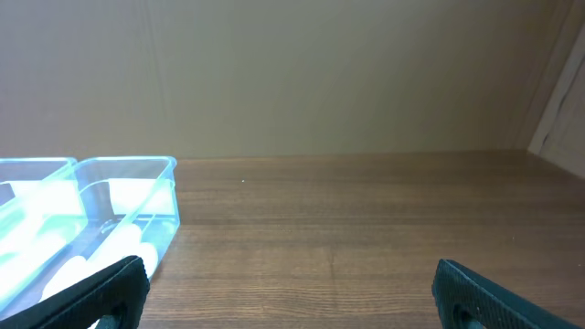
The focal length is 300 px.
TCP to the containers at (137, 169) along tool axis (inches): 11.3
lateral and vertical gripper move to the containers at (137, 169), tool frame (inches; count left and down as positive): (8.2, 4.0)
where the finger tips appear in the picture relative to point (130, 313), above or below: above
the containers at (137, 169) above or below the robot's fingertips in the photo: above
